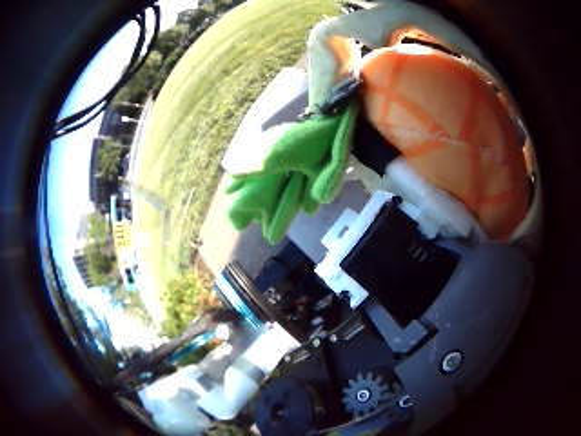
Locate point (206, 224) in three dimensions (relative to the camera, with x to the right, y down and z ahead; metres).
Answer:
(-1.115, 0.130, 1.671)

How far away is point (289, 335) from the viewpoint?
338mm

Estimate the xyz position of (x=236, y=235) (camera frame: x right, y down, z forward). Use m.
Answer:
(-0.565, 0.220, 1.414)

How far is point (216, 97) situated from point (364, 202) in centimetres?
236.3

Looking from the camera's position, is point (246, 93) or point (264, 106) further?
point (246, 93)

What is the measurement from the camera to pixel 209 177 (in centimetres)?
152.9

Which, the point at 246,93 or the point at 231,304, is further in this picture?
the point at 246,93

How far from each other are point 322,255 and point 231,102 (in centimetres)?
192.1

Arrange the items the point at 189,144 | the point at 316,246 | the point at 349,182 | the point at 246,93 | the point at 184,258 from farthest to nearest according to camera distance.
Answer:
the point at 184,258 > the point at 189,144 > the point at 246,93 > the point at 316,246 > the point at 349,182

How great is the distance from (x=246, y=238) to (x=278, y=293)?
104.8 cm

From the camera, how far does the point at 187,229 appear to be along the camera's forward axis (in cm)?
189.3

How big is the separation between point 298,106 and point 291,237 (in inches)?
17.06

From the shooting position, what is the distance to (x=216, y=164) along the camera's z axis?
1454 mm

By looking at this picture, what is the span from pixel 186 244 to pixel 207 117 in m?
2.046

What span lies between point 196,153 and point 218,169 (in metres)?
0.664

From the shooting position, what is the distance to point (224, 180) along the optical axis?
1.450 metres

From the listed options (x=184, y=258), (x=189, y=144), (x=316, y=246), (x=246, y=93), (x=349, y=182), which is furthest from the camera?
(x=184, y=258)

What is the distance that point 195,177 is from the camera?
1.696 metres

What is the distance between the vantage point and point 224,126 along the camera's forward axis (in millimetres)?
1380

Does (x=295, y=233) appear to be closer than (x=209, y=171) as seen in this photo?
Yes

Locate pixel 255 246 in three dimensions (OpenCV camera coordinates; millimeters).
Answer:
(-342, 308, 1316)

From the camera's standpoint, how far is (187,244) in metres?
1.949

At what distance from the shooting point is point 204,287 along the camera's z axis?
1.679 metres
